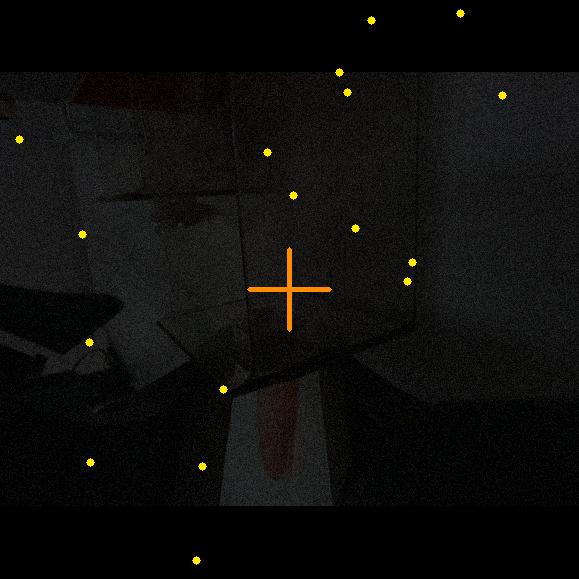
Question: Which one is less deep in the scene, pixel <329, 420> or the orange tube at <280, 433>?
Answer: pixel <329, 420>

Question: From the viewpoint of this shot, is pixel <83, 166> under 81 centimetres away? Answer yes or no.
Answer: yes

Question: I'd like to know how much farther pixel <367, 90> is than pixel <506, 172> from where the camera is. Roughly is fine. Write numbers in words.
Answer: three centimetres

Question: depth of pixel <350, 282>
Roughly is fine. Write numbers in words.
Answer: fifteen centimetres

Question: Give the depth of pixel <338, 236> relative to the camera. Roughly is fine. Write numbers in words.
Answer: fifteen centimetres

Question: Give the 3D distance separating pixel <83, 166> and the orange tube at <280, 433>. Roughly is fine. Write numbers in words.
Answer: fifty-nine centimetres

